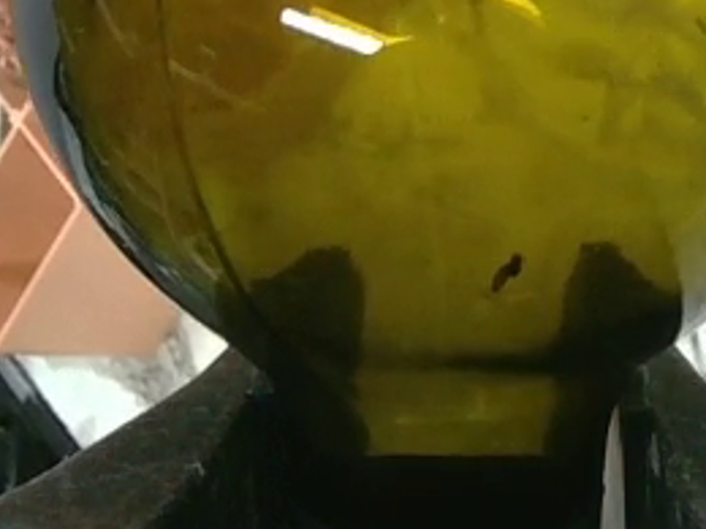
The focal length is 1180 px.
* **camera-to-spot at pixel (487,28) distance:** 7 cm.
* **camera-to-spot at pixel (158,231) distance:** 8 cm.
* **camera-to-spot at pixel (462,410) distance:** 9 cm.
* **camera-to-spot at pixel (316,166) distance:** 8 cm.
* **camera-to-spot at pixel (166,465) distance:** 9 cm.
